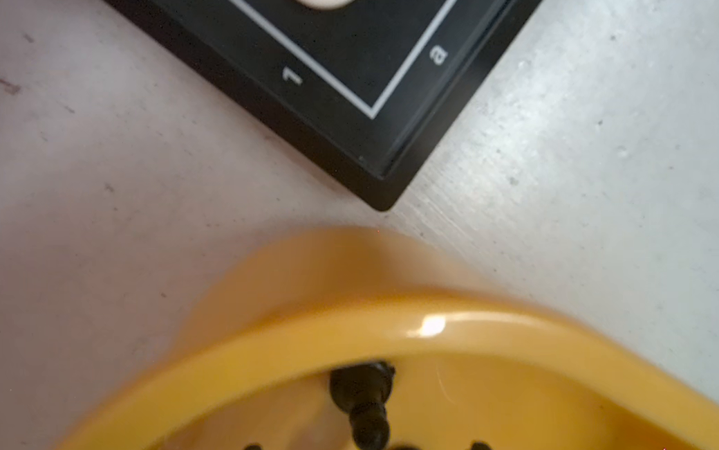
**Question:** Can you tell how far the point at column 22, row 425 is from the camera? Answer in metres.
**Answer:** 0.115 m

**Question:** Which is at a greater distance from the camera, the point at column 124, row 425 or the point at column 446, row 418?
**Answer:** the point at column 446, row 418

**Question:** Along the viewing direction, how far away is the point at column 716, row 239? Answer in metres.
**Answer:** 0.129 m

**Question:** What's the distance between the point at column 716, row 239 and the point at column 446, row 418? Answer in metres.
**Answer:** 0.088 m

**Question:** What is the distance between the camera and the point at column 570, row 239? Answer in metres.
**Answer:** 0.122 m

